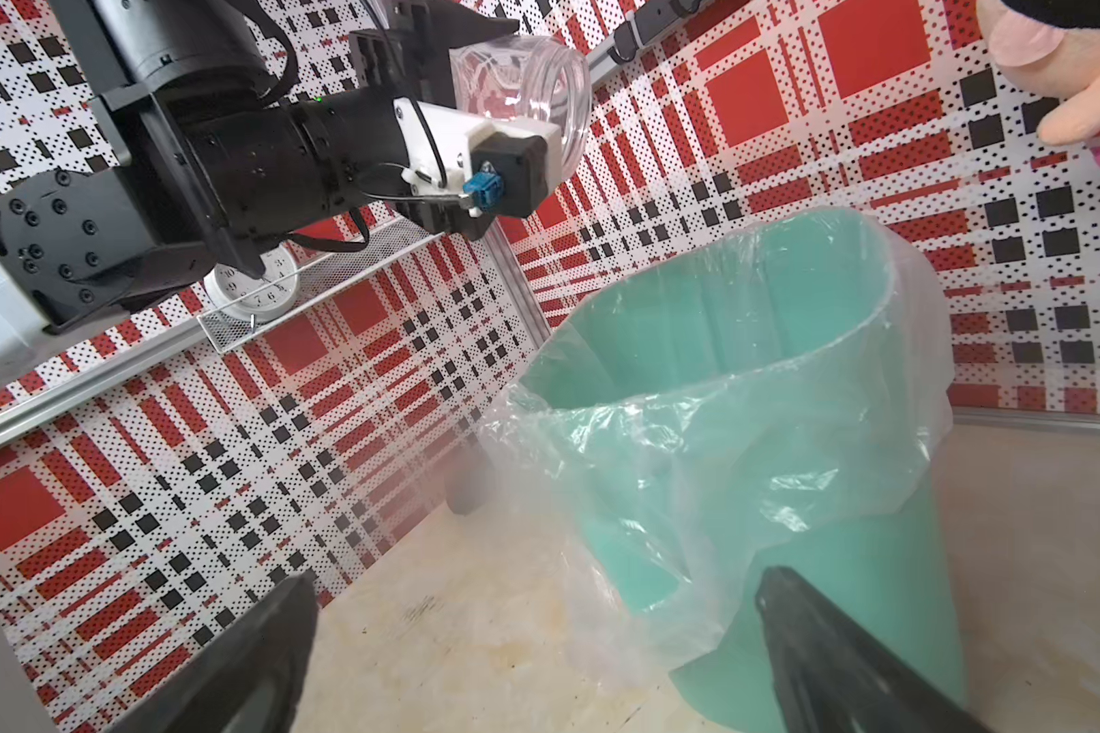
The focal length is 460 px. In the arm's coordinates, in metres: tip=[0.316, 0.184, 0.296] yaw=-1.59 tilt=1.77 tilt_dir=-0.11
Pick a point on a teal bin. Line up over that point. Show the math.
Teal bin: at (726, 418)
Spot straight below the gripper: below the image
Error right in the image ≈ 0.069 m
Error up in the image ≈ 0.089 m
Image right, in the arm's axes = (cos(yaw), sin(yaw)) = (cos(-1.59), sin(-1.59)) = (-0.019, -1.000)
Image up, in the arm's axes = (-sin(yaw), cos(yaw)) = (1.000, -0.019)
Move = error right × image right + error up × image up = 0.069 × (-0.019, -1.000) + 0.089 × (1.000, -0.019) = (0.088, -0.071) m
New position = tip + move = (0.316, 0.184) + (0.088, -0.071) = (0.404, 0.113) m
Distance to move = √(0.088² + (-0.071)²) = 0.113 m
Lined up before the move (within 0.02 m)? 0.113 ≥ 0.02, so no
